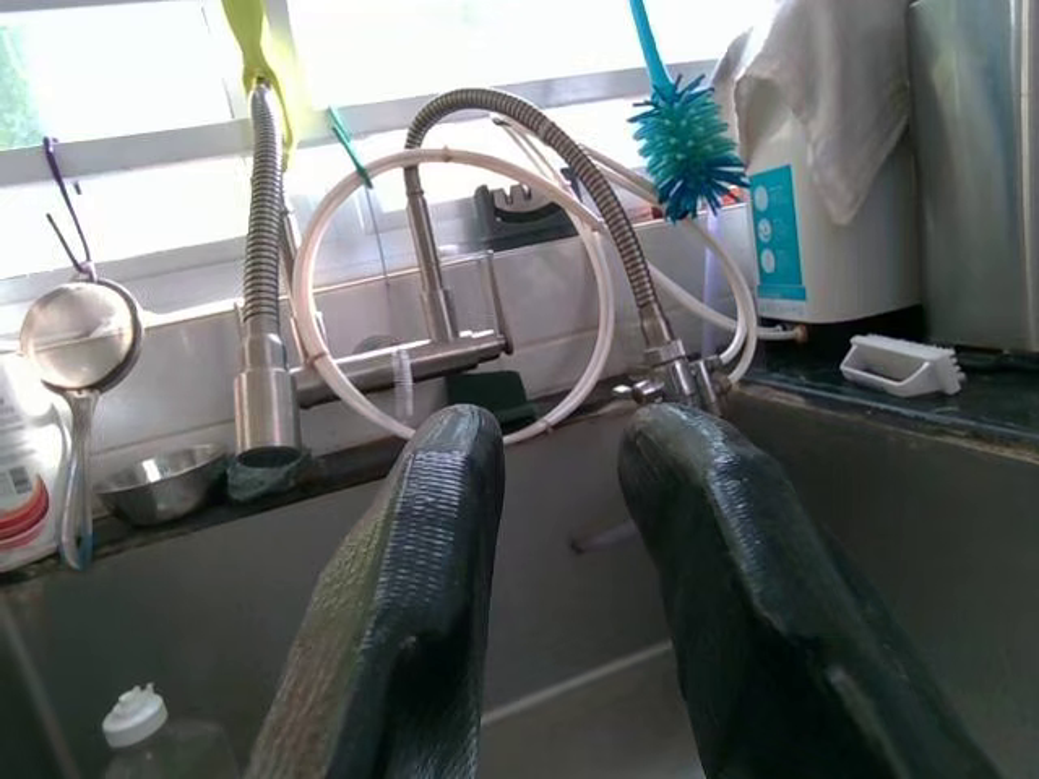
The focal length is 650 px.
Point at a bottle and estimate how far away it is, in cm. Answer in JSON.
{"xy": [156, 747], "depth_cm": 35.1}
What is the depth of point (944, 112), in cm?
40.0
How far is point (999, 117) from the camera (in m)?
0.372
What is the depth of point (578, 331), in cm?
55.7
